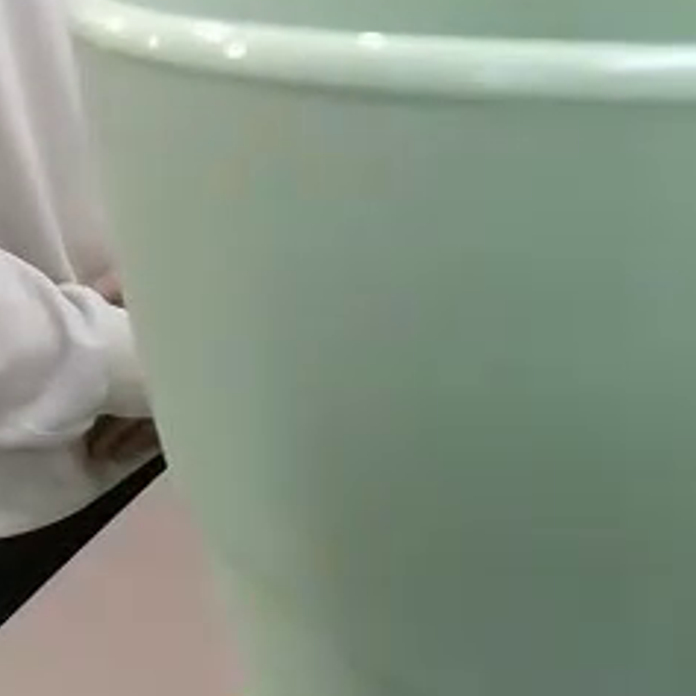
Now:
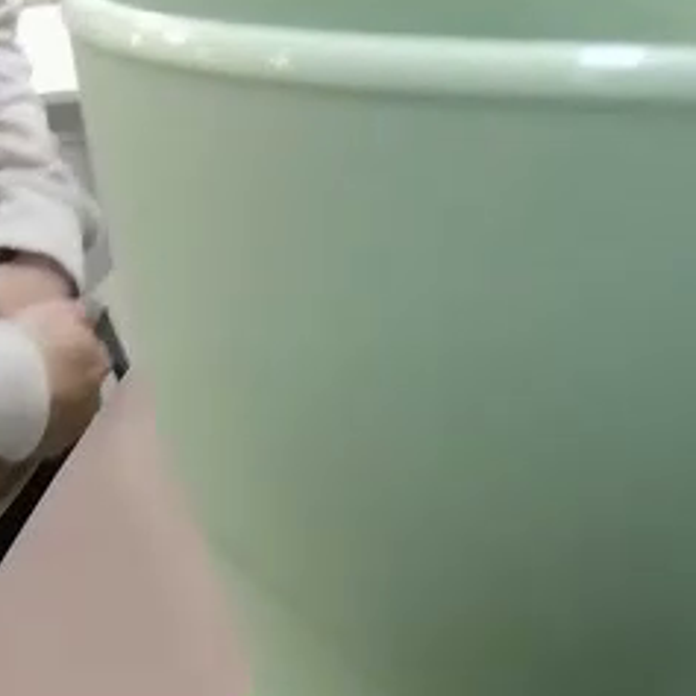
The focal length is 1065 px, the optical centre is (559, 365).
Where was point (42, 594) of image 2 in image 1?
[117, 582]
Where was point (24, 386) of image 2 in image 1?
hidden
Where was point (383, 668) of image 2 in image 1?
on the gripper
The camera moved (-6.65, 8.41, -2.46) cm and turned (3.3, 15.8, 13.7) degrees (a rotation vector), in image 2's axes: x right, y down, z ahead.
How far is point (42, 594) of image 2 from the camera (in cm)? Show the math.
Match in image 1: (117, 582)
Lens distortion: too large to triangulate
Depth by eye: about 38.9 cm
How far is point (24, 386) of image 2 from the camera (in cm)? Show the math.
Match in image 1: hidden, so can't triangulate
Depth by eye: about 49.9 cm
